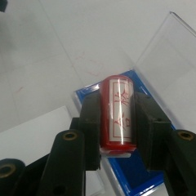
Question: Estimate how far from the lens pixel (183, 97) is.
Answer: 23.2 centimeters

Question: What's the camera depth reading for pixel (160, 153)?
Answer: 7.5 centimeters

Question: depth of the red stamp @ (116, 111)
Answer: 9.0 centimeters

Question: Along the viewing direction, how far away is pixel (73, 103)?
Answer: 23.1 centimeters

